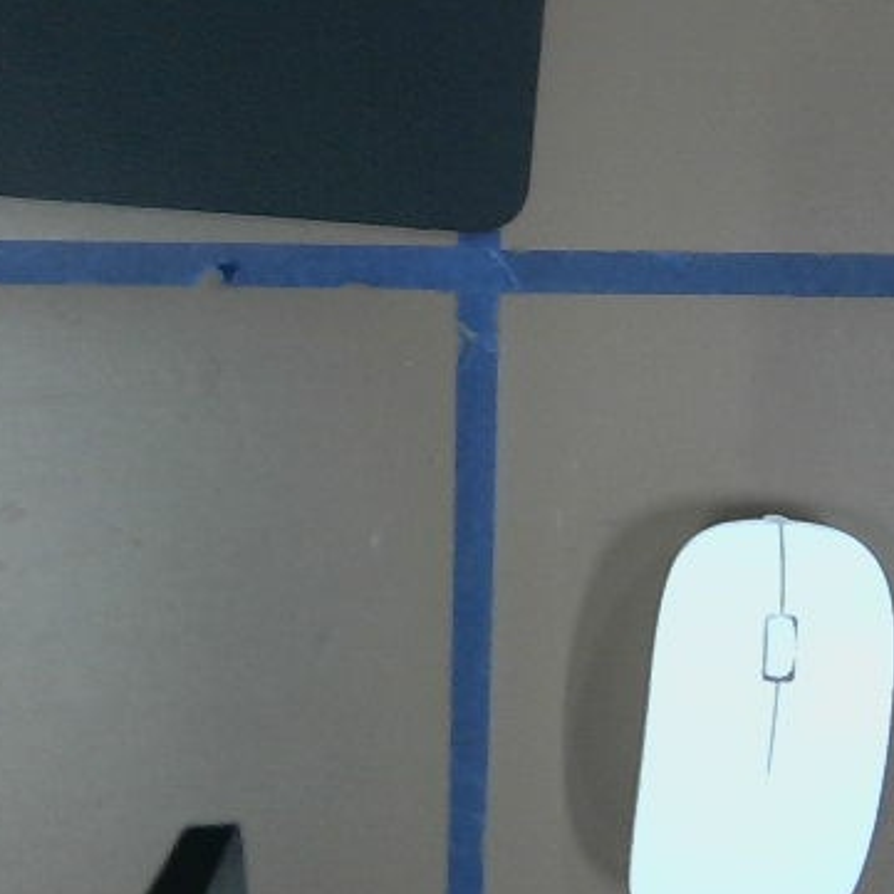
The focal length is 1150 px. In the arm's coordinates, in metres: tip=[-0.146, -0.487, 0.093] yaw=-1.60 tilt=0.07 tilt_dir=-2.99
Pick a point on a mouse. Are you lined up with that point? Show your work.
Mouse: pixel (771, 687)
Spot straight below the gripper: (548, 594)
Error right in the picture ≈ 0.051 m
Error up in the picture ≈ -0.023 m
Picture right, in the arm's axes = (cos(yaw), sin(yaw)) = (cos(-1.60), sin(-1.60)) = (-0.029, -1.000)
Picture up, in the arm's axes = (-sin(yaw), cos(yaw)) = (1.000, -0.029)
Move = error right · picture right + error up · picture up = 0.051 · (-0.029, -1.000) + (-0.023) · (1.000, -0.029) = (-0.024, -0.050) m
New position = tip + move = (-0.146, -0.487) + (-0.024, -0.050) = (-0.170, -0.537) m
Length of the move = √((-0.024)² + (-0.050)²) = 0.055 m
Lined up (within 0.02 m)? 0.055 ≥ 0.02, so no
